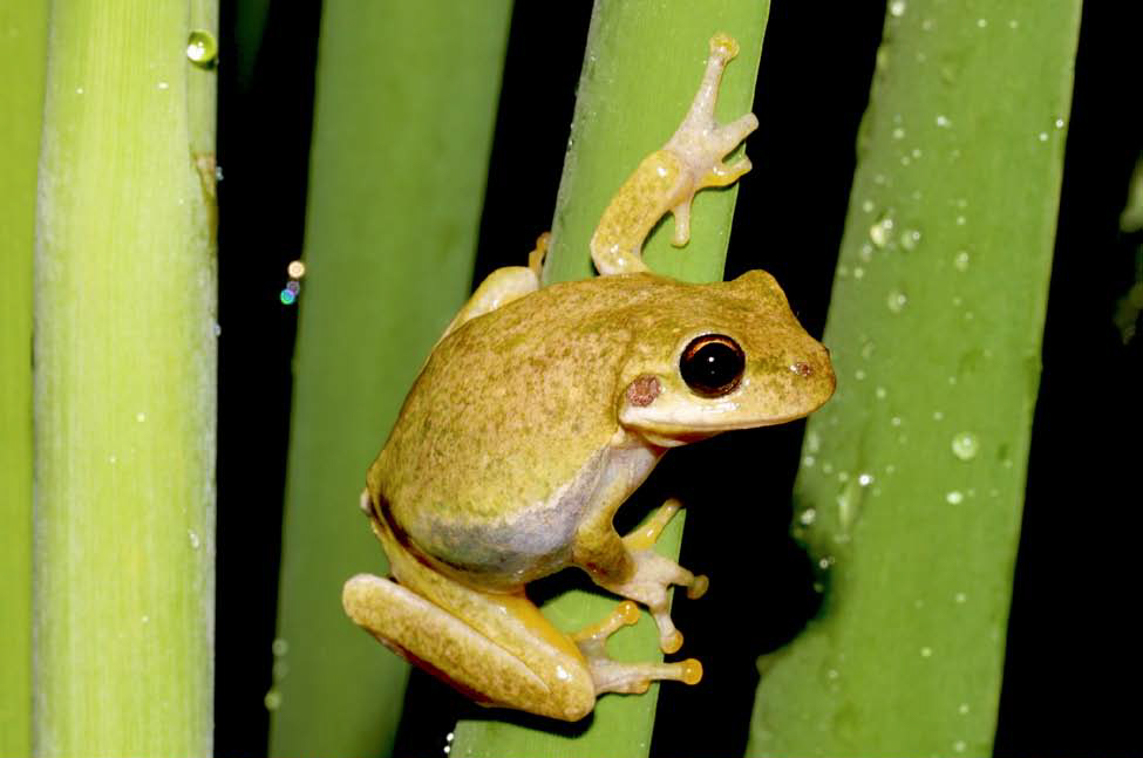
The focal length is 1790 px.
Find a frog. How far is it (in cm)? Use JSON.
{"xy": [572, 441], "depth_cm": 13.5}
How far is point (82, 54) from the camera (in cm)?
10.4
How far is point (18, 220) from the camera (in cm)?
11.0
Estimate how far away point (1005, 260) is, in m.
0.115
